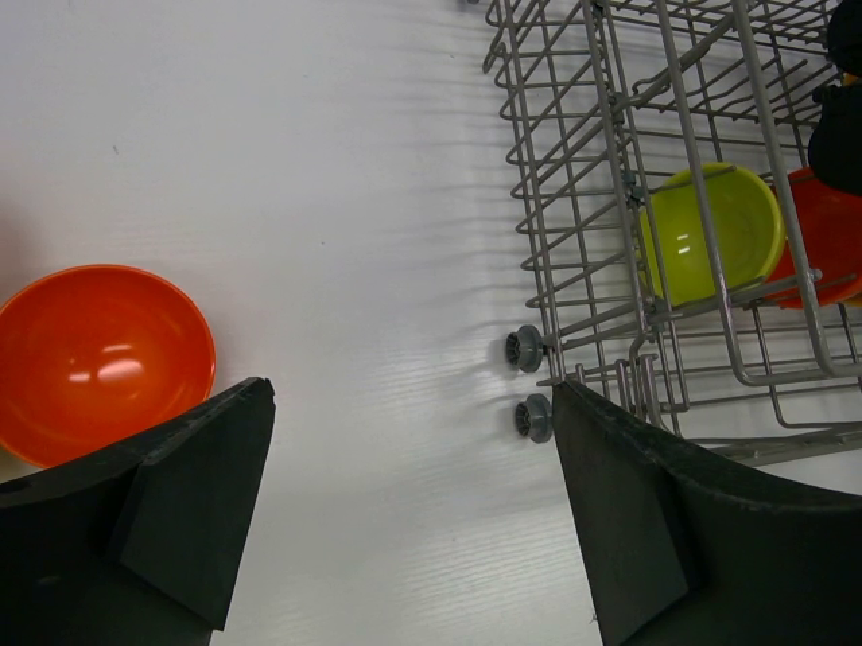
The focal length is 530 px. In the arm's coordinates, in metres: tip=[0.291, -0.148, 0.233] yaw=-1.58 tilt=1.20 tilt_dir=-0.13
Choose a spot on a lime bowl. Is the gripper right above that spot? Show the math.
Lime bowl: pixel (744, 230)
Spot straight below the gripper: (328, 446)
Offset right in the image ≈ 0.277 m
Offset up in the image ≈ 0.149 m
Image right, in the arm's axes = (cos(yaw), sin(yaw)) = (cos(-1.58), sin(-1.58)) = (-0.009, -1.000)
Image up, in the arm's axes = (-sin(yaw), cos(yaw)) = (1.000, -0.009)
Move = offset right × image right + offset up × image up = 0.277 × (-0.009, -1.000) + 0.149 × (1.000, -0.009) = (0.147, -0.278) m
Goal = tip + move = (0.291, -0.148) + (0.147, -0.278) = (0.438, -0.426) m
Length of the move = √(0.147² + (-0.278)²) = 0.314 m
Lined up (within 0.02 m)? 0.314 ≥ 0.02, so no
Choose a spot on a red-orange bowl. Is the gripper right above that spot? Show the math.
Red-orange bowl: pixel (97, 358)
Spot straight below the gripper: (328, 446)
Offset right in the image ≈ -0.141 m
Offset up in the image ≈ 0.047 m
Image right, in the arm's axes = (cos(yaw), sin(yaw)) = (cos(-1.58), sin(-1.58)) = (-0.009, -1.000)
Image up, in the arm's axes = (-sin(yaw), cos(yaw)) = (1.000, -0.009)
Move = offset right × image right + offset up × image up = -0.141 × (-0.009, -1.000) + 0.047 × (1.000, -0.009) = (0.048, 0.141) m
Goal = tip + move = (0.291, -0.148) + (0.048, 0.141) = (0.339, -0.007) m
Length of the move = √(0.048² + 0.141²) = 0.149 m
Lined up (within 0.02 m)? 0.149 ≥ 0.02, so no
